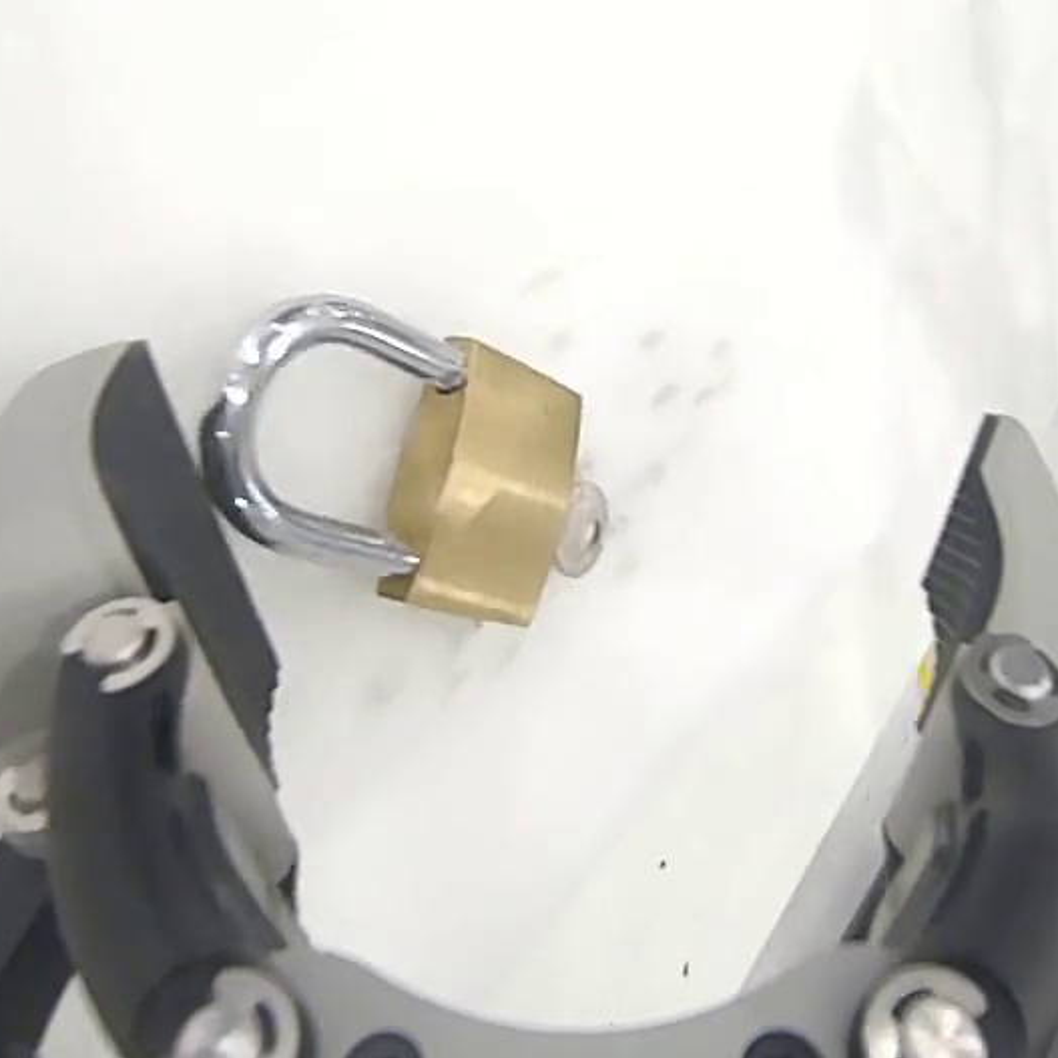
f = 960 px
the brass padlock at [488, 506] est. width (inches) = 1.6
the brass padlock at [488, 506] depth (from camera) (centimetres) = 16.2
